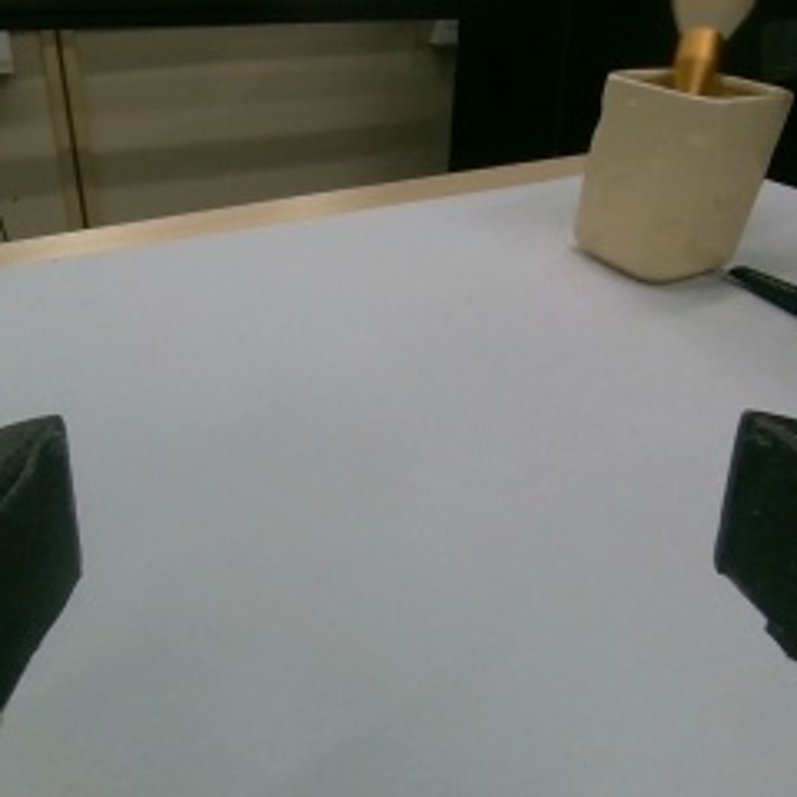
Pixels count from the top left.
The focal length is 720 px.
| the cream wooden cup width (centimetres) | 9.7 |
